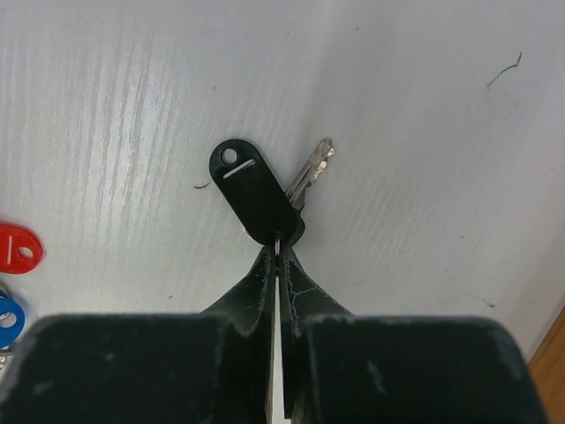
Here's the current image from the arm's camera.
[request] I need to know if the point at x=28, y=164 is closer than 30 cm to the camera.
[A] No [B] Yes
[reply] B
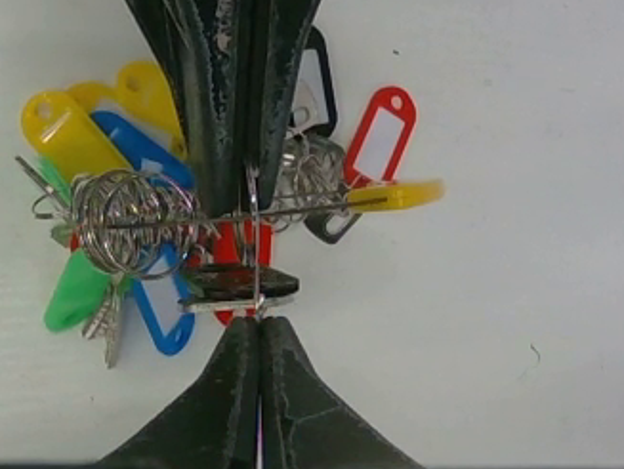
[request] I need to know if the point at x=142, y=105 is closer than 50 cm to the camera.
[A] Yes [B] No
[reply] A
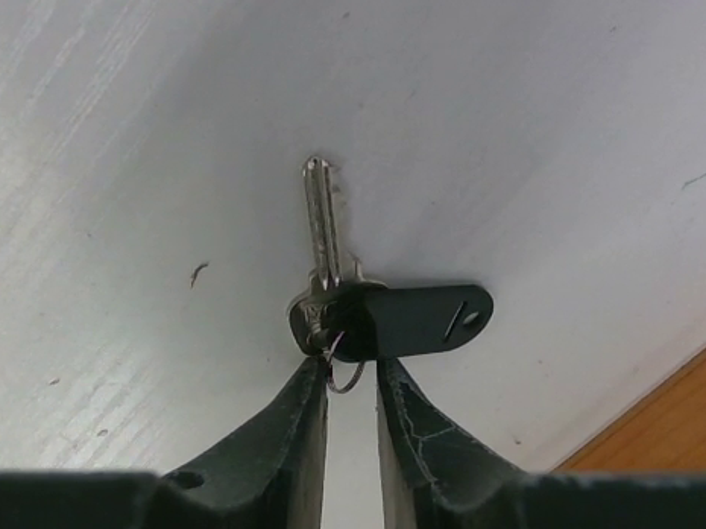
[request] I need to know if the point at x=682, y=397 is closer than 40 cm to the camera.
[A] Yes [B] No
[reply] A
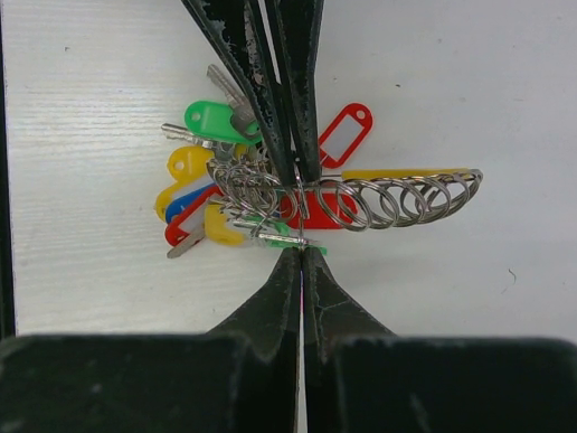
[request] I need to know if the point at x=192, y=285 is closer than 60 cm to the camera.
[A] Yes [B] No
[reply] A
